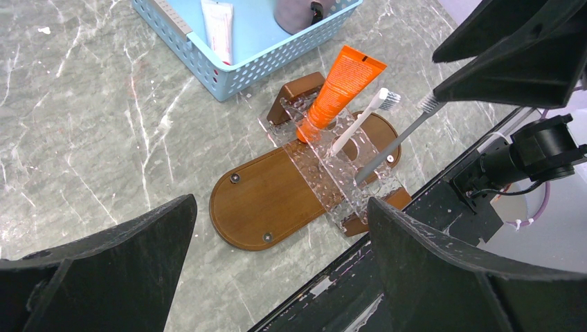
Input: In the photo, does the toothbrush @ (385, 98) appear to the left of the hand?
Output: no
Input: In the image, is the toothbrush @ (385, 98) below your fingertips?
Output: no
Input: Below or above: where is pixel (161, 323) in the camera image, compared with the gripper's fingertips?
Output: below
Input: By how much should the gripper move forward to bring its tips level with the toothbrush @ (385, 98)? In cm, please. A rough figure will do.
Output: 12 cm
